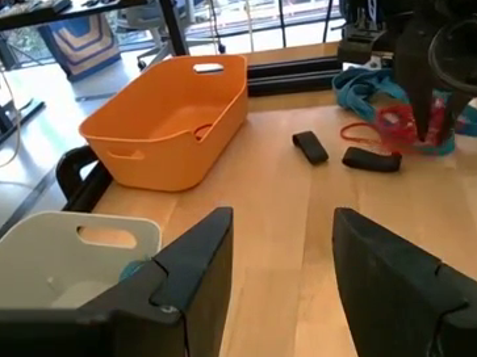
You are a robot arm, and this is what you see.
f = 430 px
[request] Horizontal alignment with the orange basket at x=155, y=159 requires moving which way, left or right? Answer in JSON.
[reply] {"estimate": "left"}
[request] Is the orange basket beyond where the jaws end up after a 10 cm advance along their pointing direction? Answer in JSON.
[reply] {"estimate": true}
